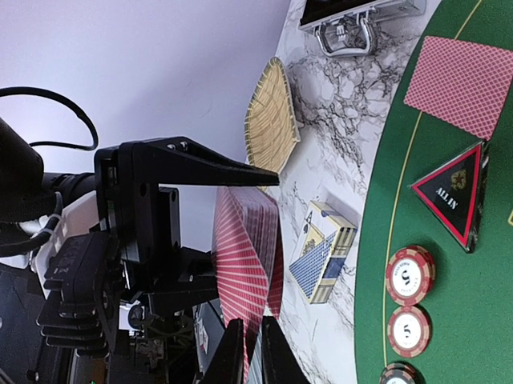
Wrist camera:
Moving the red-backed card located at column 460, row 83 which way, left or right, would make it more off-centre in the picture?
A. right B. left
A
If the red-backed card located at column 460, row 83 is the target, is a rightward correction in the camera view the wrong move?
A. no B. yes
A
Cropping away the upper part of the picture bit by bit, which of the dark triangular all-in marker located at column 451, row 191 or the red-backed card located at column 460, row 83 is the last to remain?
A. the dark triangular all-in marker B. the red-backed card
A
